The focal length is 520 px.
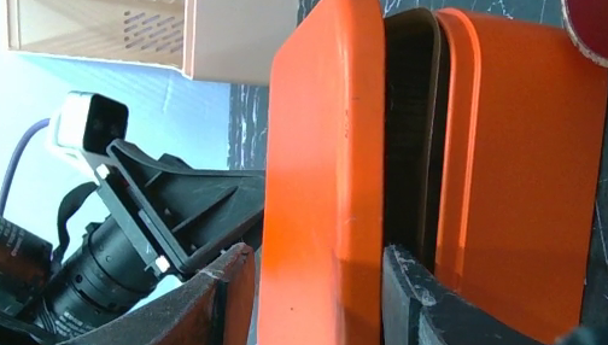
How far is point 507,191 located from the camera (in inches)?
6.37

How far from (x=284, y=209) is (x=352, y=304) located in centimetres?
8.1

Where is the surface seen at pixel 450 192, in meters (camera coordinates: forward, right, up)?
(0.159, 0.046, -0.006)

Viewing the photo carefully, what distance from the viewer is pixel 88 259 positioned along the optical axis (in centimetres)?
35.1

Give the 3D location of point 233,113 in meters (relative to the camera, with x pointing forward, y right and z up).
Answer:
(0.726, -0.094, 0.079)

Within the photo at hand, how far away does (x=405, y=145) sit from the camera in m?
0.170

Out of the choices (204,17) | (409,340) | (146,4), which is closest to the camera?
(409,340)

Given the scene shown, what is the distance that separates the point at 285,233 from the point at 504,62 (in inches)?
4.37

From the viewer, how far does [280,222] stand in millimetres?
231

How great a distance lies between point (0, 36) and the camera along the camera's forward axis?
2.223 ft

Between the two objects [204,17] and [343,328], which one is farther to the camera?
[204,17]

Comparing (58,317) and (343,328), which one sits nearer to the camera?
(343,328)

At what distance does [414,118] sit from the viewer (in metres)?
0.169

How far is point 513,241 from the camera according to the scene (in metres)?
0.165

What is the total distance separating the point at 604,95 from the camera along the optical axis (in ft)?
0.533

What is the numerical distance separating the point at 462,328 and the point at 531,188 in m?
0.097

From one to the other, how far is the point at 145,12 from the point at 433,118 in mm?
632

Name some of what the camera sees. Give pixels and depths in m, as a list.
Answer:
- lid (320, 141): 0.173 m
